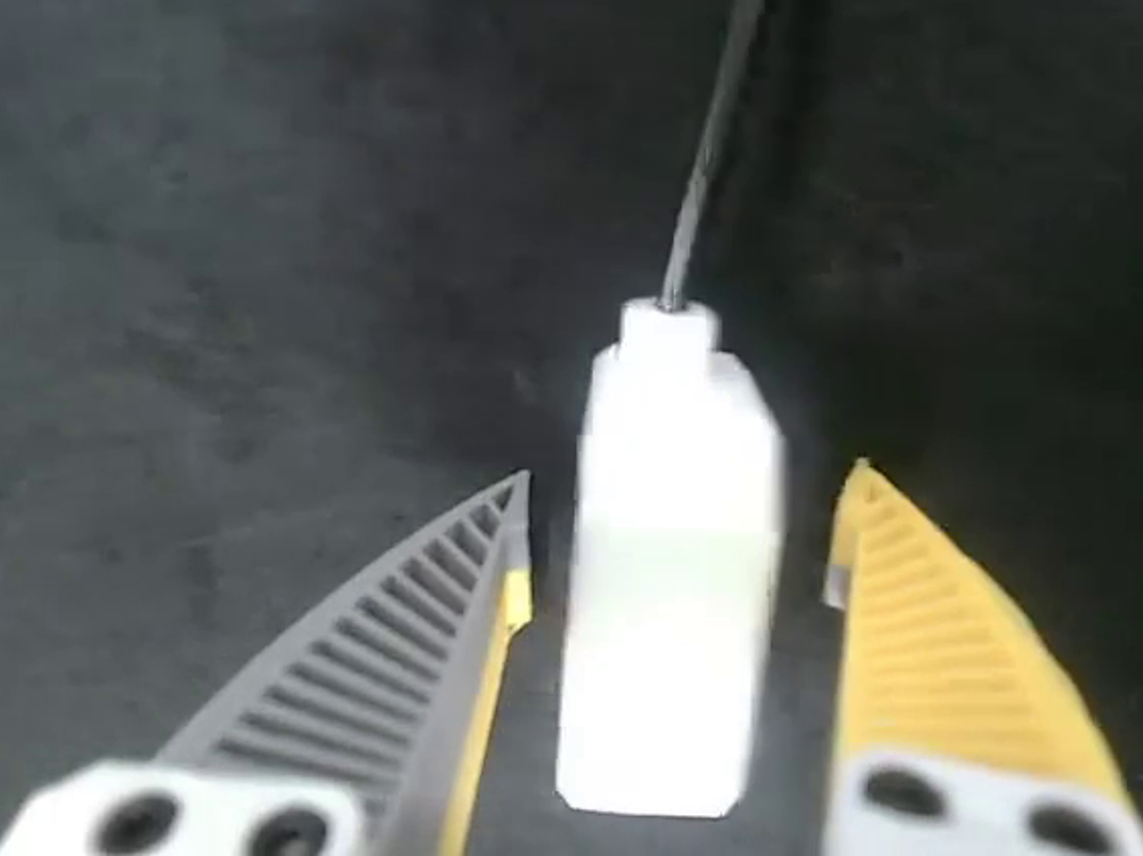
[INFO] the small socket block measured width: 1.0 inches.
